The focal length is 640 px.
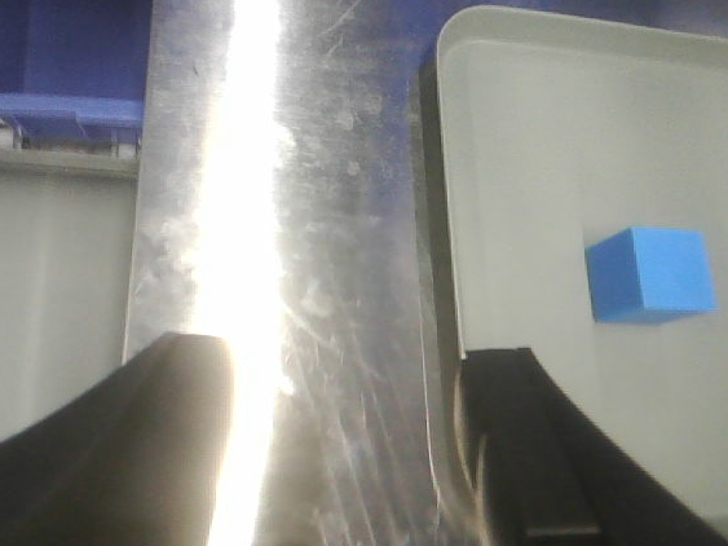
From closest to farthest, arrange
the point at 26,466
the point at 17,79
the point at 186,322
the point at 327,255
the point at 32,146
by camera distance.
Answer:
the point at 26,466, the point at 186,322, the point at 327,255, the point at 17,79, the point at 32,146

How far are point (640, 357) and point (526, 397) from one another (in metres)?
0.22

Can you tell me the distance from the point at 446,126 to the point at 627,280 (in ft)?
0.34

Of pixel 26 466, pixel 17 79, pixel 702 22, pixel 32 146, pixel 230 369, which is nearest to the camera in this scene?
pixel 26 466

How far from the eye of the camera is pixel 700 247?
0.29 metres

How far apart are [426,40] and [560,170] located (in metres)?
0.09

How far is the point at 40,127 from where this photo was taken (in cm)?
68.6

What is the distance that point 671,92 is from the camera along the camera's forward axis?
339 mm

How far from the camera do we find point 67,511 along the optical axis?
2.75 inches

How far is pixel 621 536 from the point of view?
71 millimetres

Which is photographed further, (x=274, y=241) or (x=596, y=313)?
(x=596, y=313)

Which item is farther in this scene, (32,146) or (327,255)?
(32,146)

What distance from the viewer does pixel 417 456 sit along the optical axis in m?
0.27

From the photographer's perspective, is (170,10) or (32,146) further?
(32,146)

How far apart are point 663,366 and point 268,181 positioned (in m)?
0.19

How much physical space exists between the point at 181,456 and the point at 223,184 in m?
0.18

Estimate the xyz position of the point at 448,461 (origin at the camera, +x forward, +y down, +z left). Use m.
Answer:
(0.270, 0.076, -0.034)

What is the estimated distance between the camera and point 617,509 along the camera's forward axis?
76 millimetres

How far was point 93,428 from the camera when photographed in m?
0.08

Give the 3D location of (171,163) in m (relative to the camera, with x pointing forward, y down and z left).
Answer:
(0.263, -0.045, 0.080)

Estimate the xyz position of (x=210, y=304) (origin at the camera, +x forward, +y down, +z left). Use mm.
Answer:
(255, 13, 61)

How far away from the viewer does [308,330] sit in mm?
265

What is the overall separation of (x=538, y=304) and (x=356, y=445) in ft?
0.33
